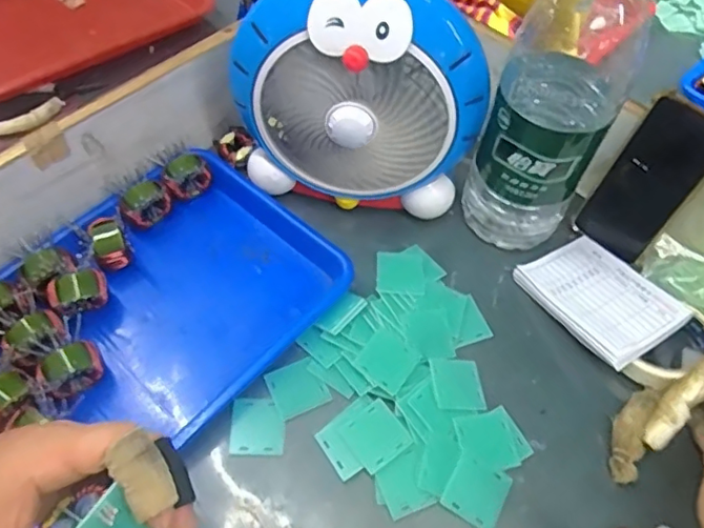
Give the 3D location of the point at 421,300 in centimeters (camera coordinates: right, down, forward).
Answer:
(6.7, 3.4, 58.8)

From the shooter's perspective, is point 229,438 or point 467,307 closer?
point 229,438

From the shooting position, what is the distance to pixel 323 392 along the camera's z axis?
0.542 meters

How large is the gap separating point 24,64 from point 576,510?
90.1 centimetres

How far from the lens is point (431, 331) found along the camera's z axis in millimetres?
571

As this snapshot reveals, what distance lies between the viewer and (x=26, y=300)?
53.9cm

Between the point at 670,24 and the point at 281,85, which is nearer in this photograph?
the point at 281,85

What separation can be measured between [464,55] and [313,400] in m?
0.325

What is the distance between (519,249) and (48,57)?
738 millimetres

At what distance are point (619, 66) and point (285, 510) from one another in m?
0.801

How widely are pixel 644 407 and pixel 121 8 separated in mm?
863

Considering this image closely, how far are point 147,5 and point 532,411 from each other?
790mm

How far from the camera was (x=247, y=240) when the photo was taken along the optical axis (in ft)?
2.019

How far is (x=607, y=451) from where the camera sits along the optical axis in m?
0.521

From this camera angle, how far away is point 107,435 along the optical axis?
30.3 centimetres

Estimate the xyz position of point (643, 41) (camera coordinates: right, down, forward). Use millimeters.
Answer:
(437, -333, 884)

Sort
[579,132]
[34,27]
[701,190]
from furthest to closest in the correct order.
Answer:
[34,27], [701,190], [579,132]

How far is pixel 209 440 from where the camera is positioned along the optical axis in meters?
0.518

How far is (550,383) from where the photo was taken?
0.557m

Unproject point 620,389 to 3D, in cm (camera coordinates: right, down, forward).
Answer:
(23.9, 11.0, 55.2)

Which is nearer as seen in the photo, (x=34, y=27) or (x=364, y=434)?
(x=364, y=434)

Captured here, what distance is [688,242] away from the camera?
59.4cm

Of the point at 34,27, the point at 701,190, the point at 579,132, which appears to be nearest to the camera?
the point at 579,132
